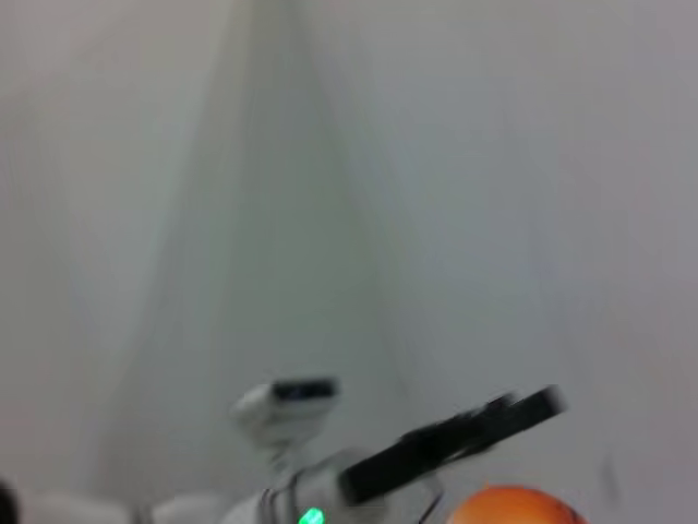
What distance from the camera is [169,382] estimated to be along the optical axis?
0.659m

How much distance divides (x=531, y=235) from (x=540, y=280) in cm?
3.5

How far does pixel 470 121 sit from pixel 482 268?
0.116 meters

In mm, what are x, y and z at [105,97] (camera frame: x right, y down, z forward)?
(-242, -160, 641)

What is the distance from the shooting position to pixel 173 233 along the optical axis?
2.115 ft

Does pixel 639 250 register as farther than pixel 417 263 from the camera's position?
No

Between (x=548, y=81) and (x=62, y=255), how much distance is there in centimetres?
48.4

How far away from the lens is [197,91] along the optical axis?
62.5 centimetres

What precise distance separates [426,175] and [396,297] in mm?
120

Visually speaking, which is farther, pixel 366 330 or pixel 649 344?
pixel 366 330

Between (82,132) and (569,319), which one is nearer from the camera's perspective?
(569,319)

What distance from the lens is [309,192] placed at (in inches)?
24.36

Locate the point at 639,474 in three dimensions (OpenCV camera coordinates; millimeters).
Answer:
(202, 151, 477)

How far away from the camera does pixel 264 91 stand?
0.612 metres

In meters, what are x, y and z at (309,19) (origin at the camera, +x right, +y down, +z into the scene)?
(-0.042, -0.217, 0.589)

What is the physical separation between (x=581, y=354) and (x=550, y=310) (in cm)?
3.9

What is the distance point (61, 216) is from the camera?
65.8cm

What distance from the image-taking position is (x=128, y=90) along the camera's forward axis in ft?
2.088

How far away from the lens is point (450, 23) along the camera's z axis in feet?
1.654

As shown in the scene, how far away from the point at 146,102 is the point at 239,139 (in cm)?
9.8

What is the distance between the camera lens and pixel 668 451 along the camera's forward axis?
0.461 metres
